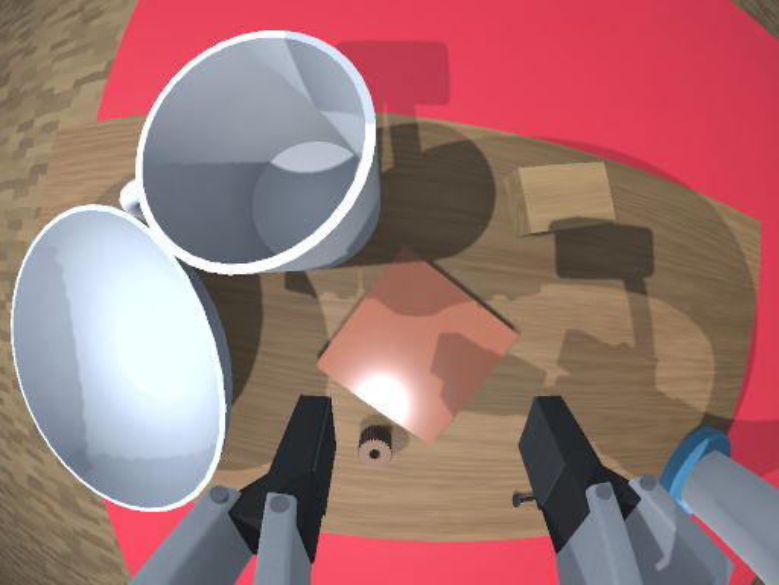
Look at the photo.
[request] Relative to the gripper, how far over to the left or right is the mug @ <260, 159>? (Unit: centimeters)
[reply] 9.0 cm left or so.
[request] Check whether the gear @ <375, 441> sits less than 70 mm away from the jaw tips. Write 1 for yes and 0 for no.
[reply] 0
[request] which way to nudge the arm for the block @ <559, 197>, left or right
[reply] Right, as far as I can tell.
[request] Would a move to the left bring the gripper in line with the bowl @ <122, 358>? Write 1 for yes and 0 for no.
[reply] 1
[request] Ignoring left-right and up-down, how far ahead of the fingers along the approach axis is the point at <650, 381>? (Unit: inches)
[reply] 3.5 in from the fingertips.
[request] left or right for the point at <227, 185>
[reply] Left!
